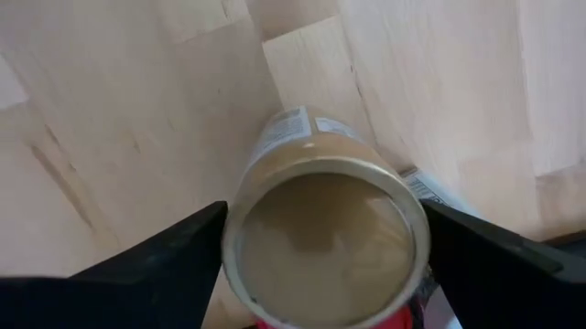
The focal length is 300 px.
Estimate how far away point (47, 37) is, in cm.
16.7
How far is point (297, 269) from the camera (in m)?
0.083
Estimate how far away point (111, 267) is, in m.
0.059
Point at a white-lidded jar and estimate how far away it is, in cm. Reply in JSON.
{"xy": [326, 241], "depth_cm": 8.1}
